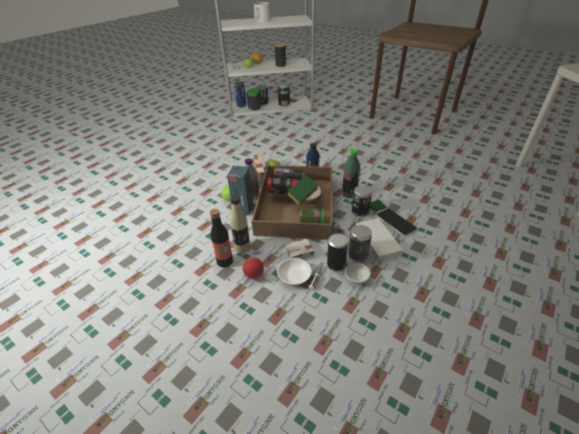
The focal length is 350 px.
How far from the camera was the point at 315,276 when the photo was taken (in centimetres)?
116.1

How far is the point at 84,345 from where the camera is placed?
1.010 metres

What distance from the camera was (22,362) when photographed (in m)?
0.975

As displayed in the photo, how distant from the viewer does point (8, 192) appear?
1.623 metres

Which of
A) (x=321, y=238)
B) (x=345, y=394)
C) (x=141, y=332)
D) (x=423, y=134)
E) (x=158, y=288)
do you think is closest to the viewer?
(x=345, y=394)

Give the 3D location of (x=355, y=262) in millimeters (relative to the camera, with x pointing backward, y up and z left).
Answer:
(-1190, -157, -227)

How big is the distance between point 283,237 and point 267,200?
0.817ft

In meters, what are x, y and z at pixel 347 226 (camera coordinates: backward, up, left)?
(-1.379, -0.036, -0.231)

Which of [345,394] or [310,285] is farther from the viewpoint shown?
[310,285]

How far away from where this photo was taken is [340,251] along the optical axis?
44.59 inches

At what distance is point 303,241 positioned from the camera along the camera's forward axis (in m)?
1.278

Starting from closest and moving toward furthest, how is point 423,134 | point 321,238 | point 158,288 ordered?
point 158,288, point 321,238, point 423,134

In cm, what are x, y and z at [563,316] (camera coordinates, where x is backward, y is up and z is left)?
(-104.2, -29.9, -82.2)

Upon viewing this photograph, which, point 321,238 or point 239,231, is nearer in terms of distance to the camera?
point 239,231

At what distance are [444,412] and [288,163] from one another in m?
1.239

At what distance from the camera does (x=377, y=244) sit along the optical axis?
4.127ft

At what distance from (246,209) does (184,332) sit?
1.828 ft

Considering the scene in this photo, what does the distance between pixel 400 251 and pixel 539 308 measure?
438mm

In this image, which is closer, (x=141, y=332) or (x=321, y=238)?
(x=141, y=332)

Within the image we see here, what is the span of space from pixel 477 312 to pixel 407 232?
37.7cm

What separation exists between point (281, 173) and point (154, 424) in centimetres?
101.6

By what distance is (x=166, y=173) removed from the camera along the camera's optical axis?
1.708m

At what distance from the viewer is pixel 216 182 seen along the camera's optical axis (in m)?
1.638
